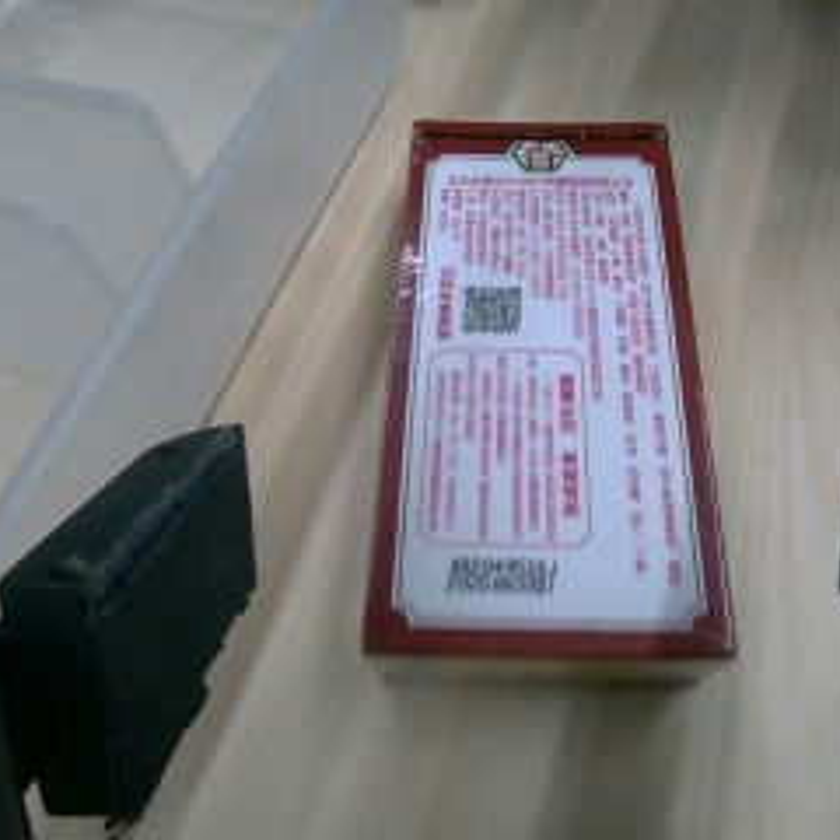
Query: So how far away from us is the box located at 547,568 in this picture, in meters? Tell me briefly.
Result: The distance between the lens and the box located at 547,568 is 0.124 m.
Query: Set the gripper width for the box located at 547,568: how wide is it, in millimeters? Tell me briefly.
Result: A grasp on the box located at 547,568 requires a jaw opening of about 57 mm.
